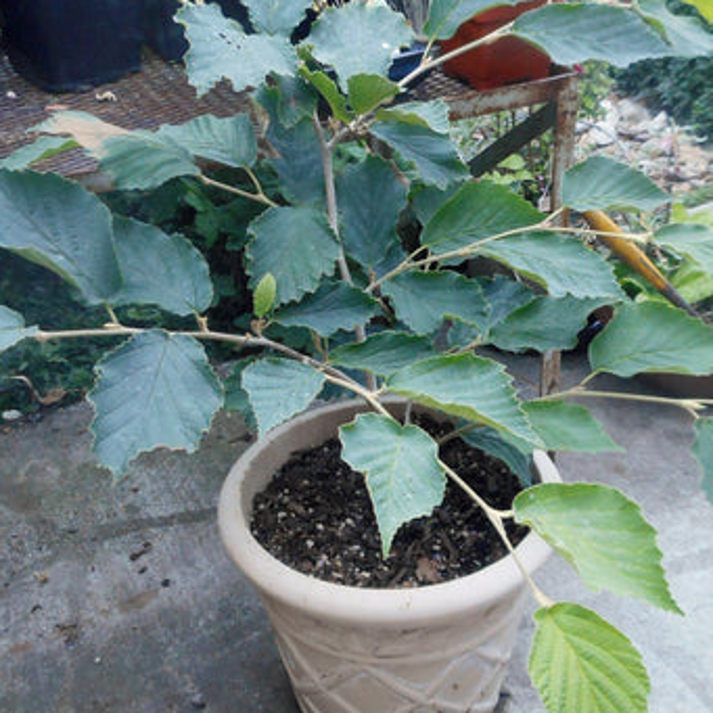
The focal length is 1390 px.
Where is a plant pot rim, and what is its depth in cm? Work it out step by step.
Position in the image: (352, 594)
Edges: (218, 511), (519, 586)
Span in the image = sqrt((519 - 218)^2 + (586 - 511)^2) = 310 px
Real span ≈ 29.1 cm
Distance from the camera = focal length * real span / span in the image = 1390 * 29.1 / 310 = 130.5 cm
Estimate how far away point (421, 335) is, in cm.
127.9
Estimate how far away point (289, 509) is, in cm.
143.1
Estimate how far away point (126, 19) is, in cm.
165.7
